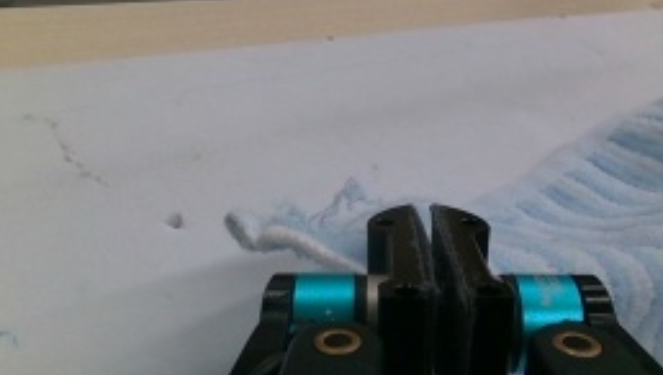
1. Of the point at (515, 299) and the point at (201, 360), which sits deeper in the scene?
The point at (201, 360)
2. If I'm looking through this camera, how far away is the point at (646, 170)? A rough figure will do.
9 inches
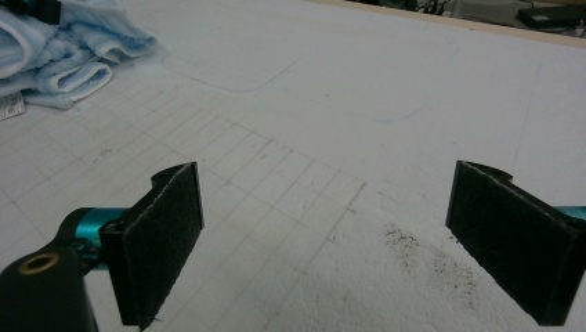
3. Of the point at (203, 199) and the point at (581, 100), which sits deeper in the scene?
The point at (581, 100)
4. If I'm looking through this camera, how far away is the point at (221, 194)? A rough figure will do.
8 inches
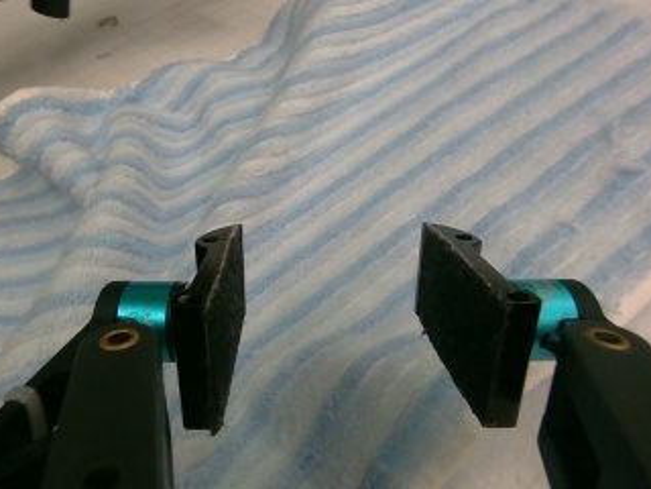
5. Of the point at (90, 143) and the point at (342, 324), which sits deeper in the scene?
The point at (90, 143)
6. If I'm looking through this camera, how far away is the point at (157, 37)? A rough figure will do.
12 inches
